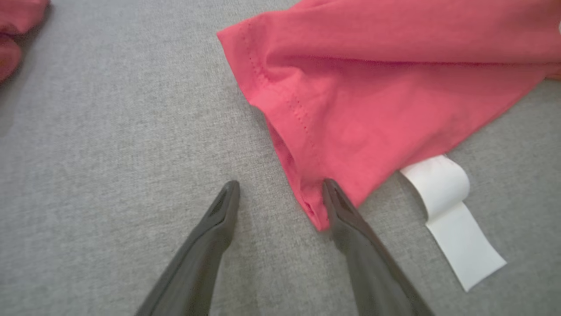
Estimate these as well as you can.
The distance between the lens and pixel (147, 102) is 122 millimeters.
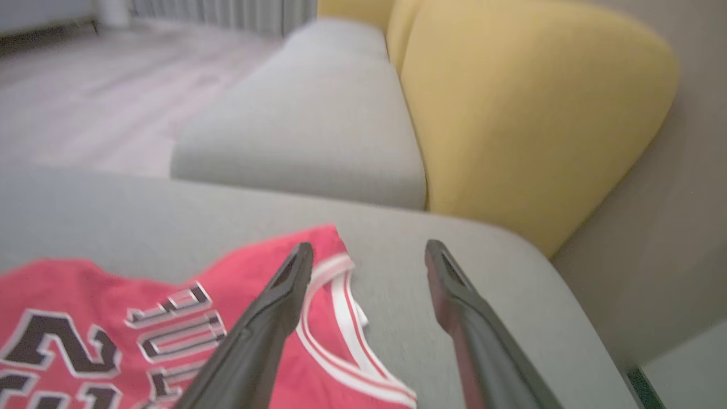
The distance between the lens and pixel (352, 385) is 221 millimeters.
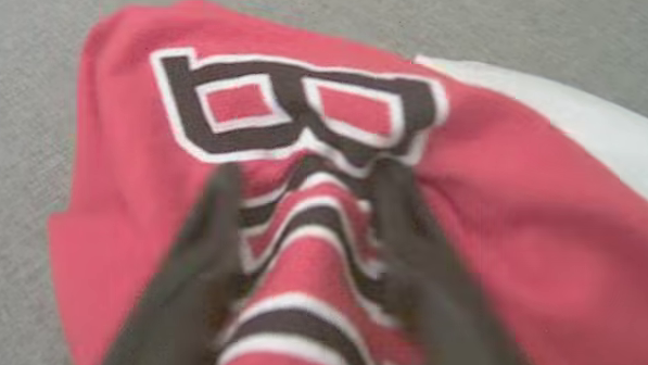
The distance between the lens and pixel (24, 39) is 230 millimeters.
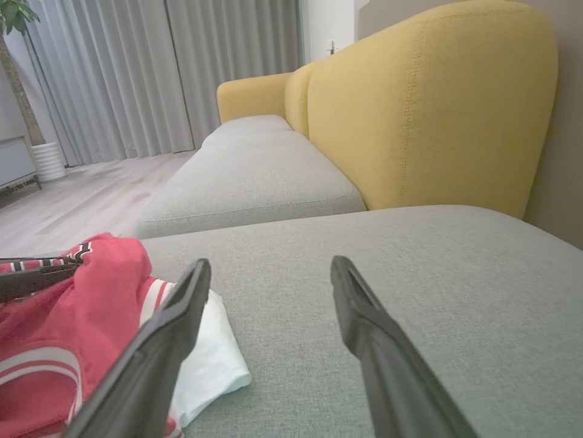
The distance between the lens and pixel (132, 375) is 62 millimeters.
